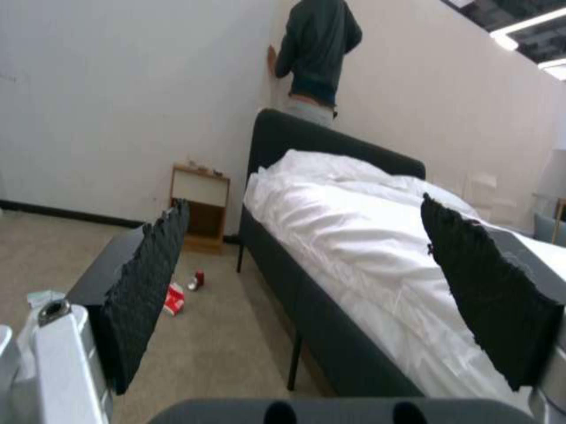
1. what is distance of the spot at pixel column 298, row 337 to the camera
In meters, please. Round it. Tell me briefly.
Close to 1.1 metres.
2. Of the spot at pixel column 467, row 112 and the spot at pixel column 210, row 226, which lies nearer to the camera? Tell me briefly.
Closer: the spot at pixel column 210, row 226
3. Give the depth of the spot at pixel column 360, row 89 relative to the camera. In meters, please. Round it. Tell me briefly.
2.6 metres, roughly.
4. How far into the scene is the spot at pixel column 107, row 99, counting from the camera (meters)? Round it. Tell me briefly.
It's 1.9 metres away.
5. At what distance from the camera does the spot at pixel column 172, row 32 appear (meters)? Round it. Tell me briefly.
The spot at pixel column 172, row 32 sits about 2.0 metres away.
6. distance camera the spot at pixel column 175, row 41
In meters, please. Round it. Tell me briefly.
Estimated at 2.1 metres.
